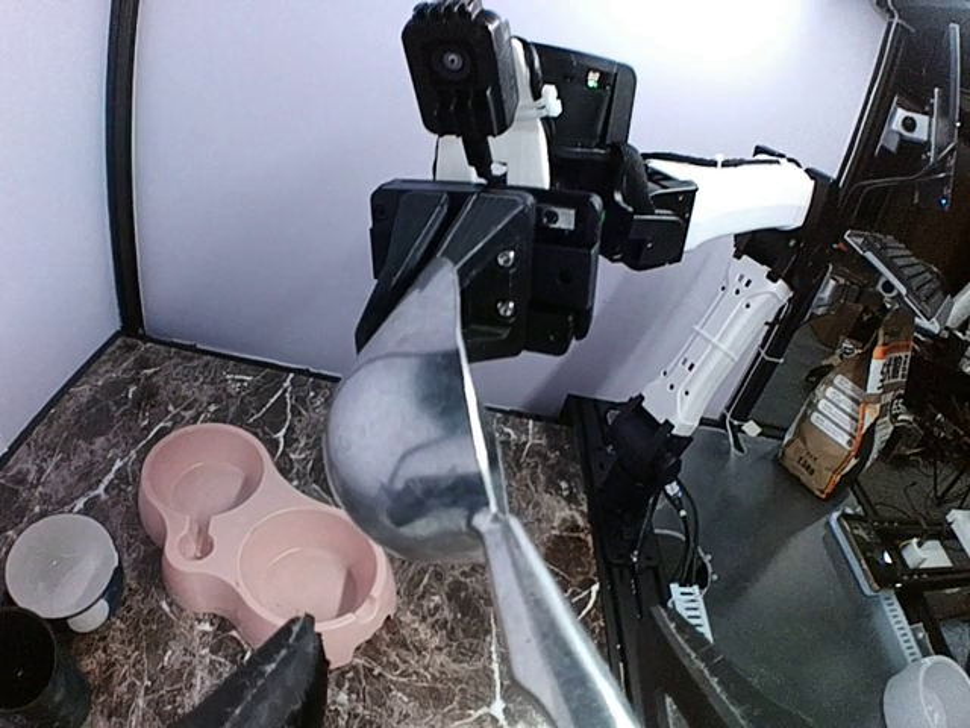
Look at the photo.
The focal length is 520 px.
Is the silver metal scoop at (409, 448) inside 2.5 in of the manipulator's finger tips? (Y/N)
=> Y
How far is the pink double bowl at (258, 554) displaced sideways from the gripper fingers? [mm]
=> Looks like 202 mm to the left.
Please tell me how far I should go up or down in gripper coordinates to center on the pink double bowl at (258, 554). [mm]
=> You'd move 246 mm down.
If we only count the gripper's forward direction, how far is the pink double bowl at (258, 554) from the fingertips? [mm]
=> It's 260 mm.
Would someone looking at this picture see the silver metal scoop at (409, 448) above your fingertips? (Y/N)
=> Y.
